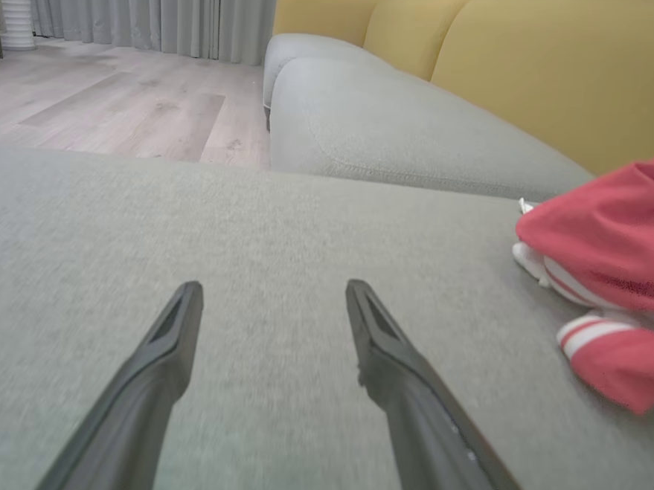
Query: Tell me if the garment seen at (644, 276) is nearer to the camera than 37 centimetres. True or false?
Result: True
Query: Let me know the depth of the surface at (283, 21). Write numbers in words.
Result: Two hundred forty-five centimetres
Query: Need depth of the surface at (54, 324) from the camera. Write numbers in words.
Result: Fifteen centimetres
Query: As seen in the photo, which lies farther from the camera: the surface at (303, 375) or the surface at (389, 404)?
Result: The surface at (303, 375)
